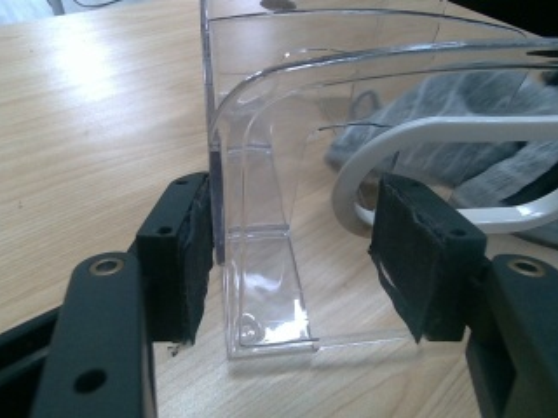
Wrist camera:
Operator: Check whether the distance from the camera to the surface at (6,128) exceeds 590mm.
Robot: no
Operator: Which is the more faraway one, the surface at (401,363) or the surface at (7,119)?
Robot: the surface at (7,119)
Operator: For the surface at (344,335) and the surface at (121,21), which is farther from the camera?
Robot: the surface at (121,21)
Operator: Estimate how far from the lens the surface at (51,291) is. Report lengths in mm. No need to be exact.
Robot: 192mm
